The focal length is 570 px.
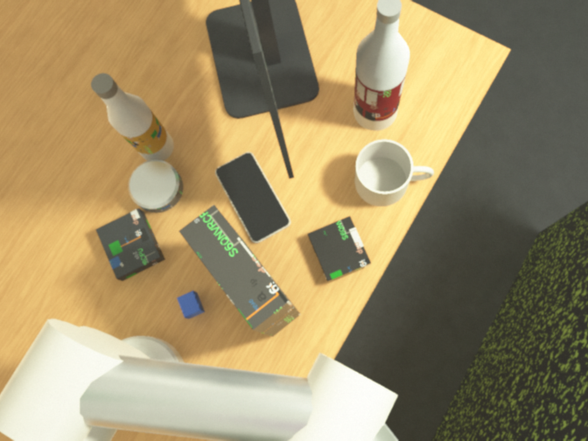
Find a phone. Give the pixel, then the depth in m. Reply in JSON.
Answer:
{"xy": [252, 197], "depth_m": 0.953}

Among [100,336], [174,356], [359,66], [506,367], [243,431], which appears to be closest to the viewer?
[243,431]

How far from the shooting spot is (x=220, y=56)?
1.019m

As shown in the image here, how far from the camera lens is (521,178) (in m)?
1.721

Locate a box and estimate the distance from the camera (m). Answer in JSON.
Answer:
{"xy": [239, 273], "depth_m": 0.720}

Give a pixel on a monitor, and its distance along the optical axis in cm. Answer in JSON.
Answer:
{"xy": [281, 63], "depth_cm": 100.6}

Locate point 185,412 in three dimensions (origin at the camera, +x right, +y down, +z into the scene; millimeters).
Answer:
(-119, 210, 628)

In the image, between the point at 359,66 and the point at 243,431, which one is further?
the point at 359,66

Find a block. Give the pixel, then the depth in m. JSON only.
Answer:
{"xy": [191, 304], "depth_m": 0.897}

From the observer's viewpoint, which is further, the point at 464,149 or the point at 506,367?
the point at 464,149

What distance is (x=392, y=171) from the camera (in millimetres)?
948

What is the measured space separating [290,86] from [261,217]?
0.791 feet

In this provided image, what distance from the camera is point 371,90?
83.4 cm

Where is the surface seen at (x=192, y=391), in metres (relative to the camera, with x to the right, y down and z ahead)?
(-0.113, 0.189, 0.634)

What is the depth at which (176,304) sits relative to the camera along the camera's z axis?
3.046 ft

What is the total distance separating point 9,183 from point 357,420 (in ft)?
2.412

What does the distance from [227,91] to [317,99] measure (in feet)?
0.516

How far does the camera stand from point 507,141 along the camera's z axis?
175.4 centimetres

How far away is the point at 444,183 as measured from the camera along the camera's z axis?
5.704 ft

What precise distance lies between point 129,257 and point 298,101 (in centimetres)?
38.6

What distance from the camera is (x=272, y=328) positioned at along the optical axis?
0.815 meters
